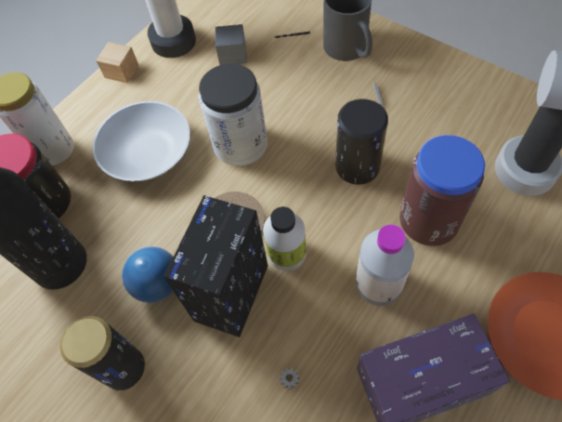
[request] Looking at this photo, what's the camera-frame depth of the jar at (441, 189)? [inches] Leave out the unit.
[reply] 23.9
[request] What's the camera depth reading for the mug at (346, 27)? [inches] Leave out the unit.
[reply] 32.9
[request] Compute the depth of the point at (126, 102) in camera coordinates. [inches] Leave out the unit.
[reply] 34.9
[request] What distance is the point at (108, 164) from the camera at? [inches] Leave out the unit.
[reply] 31.7
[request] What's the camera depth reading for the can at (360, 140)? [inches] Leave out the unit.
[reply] 27.0
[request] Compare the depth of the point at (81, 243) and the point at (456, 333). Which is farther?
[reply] point at (81, 243)
